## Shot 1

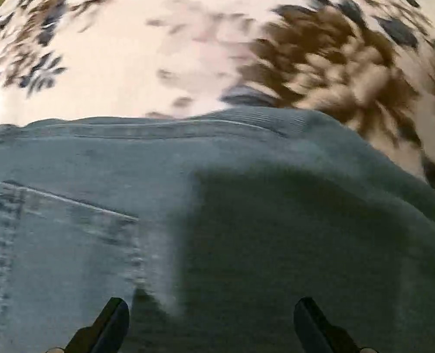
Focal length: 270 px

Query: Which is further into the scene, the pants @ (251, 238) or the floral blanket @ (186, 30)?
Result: The floral blanket
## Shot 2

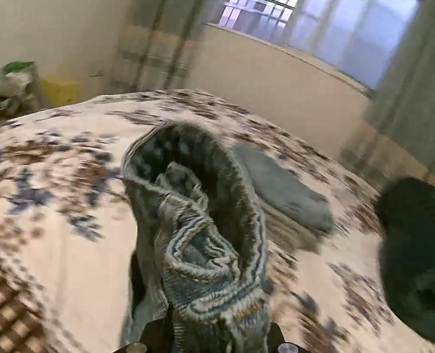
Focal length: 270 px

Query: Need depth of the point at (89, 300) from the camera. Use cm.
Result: 32.5 cm
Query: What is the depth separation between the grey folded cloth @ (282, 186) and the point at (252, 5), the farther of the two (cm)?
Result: 120.5 cm
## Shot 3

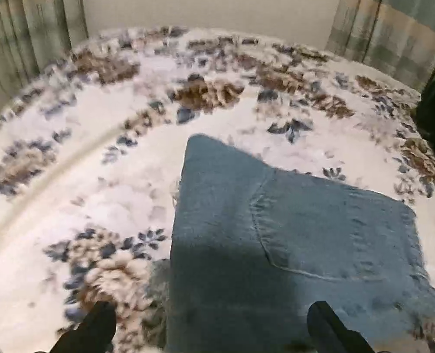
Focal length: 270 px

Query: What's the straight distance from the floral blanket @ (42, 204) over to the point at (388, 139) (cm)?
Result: 78.3 cm
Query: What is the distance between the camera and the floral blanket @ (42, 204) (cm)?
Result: 38.0 cm
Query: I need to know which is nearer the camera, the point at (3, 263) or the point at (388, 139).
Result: The point at (3, 263)
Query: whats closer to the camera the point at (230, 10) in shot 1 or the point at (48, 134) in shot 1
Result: The point at (48, 134) in shot 1
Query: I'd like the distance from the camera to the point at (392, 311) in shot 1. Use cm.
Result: 10.9 cm
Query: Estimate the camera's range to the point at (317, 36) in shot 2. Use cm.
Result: 171.1 cm
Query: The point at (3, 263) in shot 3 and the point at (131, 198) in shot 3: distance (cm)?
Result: 24.1 cm
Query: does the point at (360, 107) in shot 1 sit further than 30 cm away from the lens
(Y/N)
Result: N
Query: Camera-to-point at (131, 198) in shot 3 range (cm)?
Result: 40.1 cm
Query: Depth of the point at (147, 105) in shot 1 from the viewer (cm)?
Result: 18.0 cm
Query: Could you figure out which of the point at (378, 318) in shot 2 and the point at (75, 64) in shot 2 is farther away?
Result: The point at (75, 64) in shot 2
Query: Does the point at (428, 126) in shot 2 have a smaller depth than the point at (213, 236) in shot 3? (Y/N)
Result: N
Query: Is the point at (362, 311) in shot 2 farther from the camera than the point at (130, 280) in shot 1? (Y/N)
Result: Y
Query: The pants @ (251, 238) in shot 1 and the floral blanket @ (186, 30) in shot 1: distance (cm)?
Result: 18.0 cm
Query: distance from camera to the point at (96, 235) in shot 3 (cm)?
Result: 35.0 cm
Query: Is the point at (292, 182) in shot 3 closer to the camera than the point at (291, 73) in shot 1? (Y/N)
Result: N
